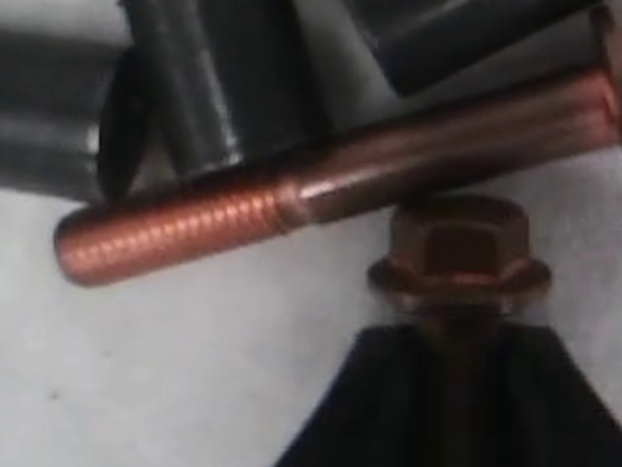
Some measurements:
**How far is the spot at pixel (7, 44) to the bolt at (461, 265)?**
54mm.

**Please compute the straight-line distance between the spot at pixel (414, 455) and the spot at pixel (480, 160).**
31mm.

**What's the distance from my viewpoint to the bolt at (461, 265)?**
106mm.

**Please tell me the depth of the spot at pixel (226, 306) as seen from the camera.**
128mm.

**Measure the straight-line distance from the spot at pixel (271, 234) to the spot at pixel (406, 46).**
26mm.

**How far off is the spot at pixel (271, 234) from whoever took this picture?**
115mm.

